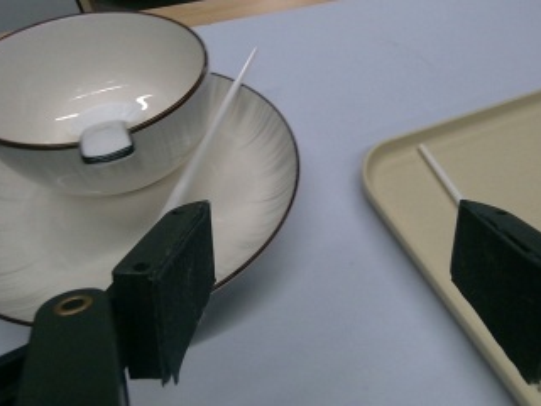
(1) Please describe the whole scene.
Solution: A white bowl with a dark rim sits on a matching plate on a pale tabletop, with a thin white stick near it. To the right is a beige tray with another thin white stick on it. The dark jaws of a gripper reach in from the lower part of the view.
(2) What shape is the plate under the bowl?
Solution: The plate is round.
(3) Give the 3D distance separating pixel (21, 298) and pixel (411, 207). Roughly is fine.
Solution: About 21 cm.
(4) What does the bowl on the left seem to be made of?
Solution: The bowl seems to be made of glazed ceramic.
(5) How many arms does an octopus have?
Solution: An octopus has eight arms.
